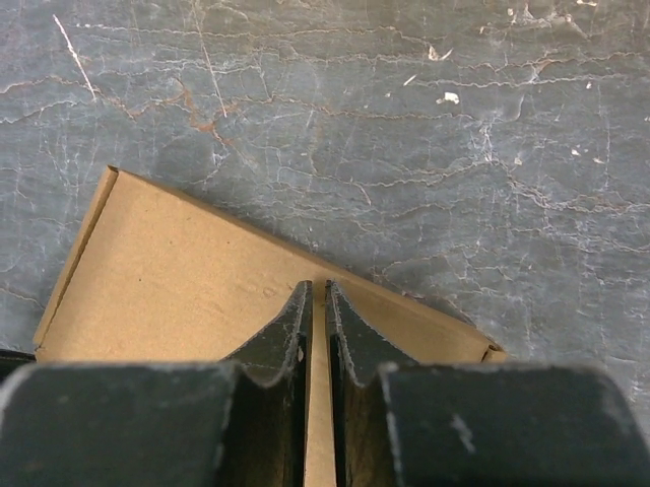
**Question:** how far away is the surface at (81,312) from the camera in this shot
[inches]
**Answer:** 6.8

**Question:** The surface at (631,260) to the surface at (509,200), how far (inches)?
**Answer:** 2.3

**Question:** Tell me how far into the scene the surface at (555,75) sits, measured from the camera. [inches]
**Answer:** 7.5

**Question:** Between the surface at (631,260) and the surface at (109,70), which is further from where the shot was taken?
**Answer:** surface at (109,70)

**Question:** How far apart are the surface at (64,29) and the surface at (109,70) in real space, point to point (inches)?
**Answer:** 1.8

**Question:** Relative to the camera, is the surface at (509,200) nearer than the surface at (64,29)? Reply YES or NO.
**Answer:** YES.

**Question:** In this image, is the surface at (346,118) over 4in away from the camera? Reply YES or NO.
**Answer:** YES.

